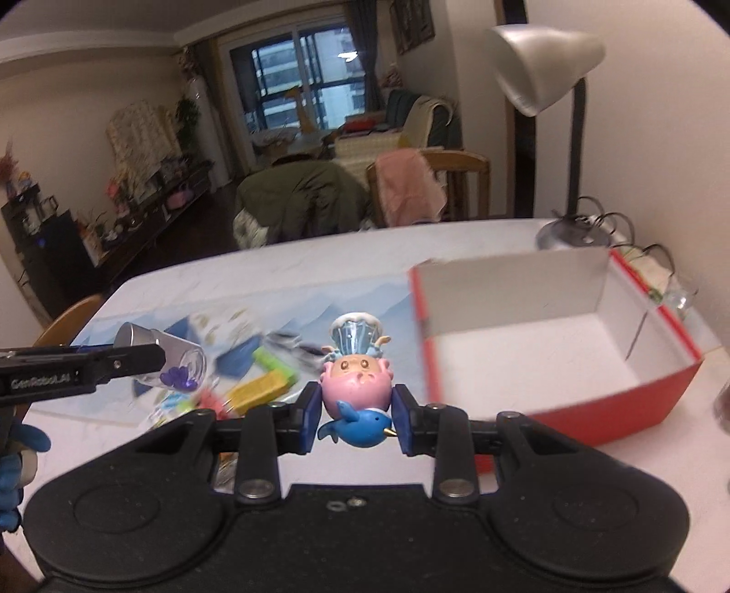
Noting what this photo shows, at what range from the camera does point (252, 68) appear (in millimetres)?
3827

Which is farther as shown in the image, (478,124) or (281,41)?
(281,41)

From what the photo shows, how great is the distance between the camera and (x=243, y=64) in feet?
12.35

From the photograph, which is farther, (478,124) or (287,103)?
(287,103)

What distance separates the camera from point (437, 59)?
6.173ft

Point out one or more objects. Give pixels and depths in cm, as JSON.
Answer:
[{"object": "open red box", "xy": [548, 347], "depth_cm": 38.9}, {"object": "blue bird", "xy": [363, 429], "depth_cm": 12.6}, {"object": "grey desk lamp", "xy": [577, 138], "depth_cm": 45.6}]

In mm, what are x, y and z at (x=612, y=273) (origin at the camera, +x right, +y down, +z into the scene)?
(335, -50, 356)

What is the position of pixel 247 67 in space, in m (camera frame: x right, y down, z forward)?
(-1.597, -3.530, 3.803)

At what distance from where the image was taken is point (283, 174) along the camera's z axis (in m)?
1.30

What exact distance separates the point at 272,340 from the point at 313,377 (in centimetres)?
9.7

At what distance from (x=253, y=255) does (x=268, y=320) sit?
26.1cm

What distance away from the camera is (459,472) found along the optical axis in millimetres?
62

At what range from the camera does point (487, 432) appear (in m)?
0.09

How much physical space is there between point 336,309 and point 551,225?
17.71 inches

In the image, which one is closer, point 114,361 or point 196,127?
point 114,361

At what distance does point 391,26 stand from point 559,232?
14.265ft

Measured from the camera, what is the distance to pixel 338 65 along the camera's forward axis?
3.85 meters

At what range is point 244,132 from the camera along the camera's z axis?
429.6 cm
